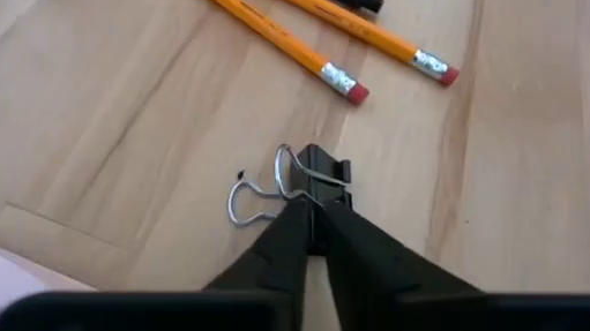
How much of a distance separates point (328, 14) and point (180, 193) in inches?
3.94

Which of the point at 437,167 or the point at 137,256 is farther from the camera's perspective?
the point at 437,167

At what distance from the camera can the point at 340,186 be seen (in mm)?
128

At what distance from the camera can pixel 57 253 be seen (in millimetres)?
111

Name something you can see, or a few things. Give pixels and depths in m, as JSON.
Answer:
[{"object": "black binder clip", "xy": [312, 173], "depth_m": 0.127}]

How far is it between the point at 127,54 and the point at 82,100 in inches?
1.04

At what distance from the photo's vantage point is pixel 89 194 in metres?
0.12

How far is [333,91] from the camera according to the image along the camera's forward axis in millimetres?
150

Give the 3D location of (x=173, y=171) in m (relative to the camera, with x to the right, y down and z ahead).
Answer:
(-0.042, 0.002, 0.127)

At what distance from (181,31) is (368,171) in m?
0.10

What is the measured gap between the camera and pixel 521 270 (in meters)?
0.13

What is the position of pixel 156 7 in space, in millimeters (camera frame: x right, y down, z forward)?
(-61, -70, 158)

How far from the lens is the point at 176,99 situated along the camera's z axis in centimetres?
13.9

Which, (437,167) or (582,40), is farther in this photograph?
(582,40)

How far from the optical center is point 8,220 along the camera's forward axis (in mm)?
112

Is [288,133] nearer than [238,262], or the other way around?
[238,262]

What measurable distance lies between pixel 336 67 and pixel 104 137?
91 millimetres

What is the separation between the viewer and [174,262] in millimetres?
114
